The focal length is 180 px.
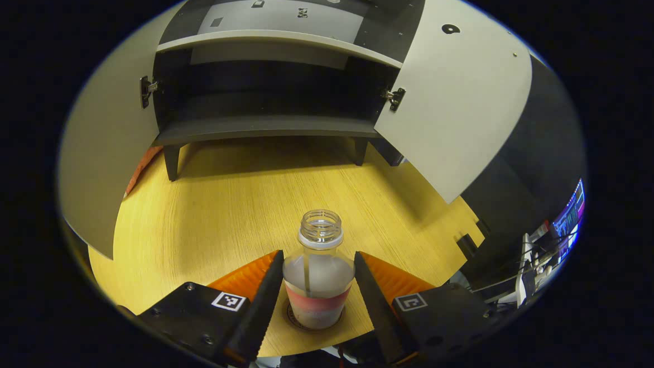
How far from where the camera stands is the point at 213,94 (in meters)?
0.350

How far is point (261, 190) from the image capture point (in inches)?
12.49

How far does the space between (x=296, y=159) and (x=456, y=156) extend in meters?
0.325

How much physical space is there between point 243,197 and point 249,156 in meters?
0.133

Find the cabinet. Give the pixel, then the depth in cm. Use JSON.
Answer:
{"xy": [265, 125], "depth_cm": 27.7}

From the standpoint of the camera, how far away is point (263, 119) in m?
0.290

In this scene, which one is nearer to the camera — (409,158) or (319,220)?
(319,220)

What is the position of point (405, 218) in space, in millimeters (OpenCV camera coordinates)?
(165, 81, 341)

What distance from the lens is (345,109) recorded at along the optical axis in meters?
0.410

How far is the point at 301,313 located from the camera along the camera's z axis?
12.7 centimetres

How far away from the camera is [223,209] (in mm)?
267

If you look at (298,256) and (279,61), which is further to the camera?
(279,61)

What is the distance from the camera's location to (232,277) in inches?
3.57

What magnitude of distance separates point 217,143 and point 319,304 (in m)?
0.450

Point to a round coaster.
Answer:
(293, 320)

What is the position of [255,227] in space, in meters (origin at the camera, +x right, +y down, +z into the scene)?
(-0.112, 0.079, 0.260)

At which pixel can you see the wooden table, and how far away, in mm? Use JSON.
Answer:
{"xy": [215, 212], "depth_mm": 259}

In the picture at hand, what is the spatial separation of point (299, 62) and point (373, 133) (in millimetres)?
348

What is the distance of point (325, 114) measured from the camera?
0.362m

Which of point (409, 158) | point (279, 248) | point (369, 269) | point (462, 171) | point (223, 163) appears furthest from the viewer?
point (223, 163)
